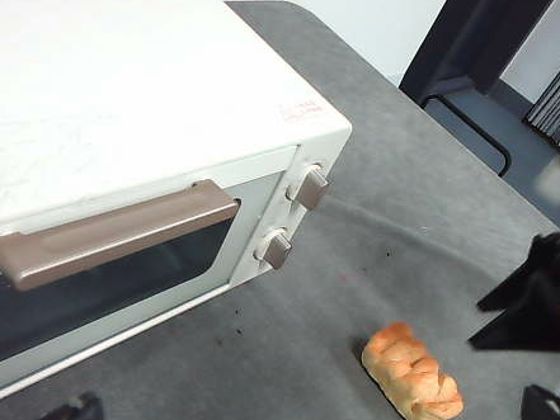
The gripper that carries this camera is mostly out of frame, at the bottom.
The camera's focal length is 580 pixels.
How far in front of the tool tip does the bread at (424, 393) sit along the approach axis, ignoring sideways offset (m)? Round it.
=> 0.34 metres
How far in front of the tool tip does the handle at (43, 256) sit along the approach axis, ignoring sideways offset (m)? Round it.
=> 0.15 metres
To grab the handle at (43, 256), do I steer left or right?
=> left
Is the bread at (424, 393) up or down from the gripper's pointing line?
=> down
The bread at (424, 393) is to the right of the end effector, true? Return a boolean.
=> true
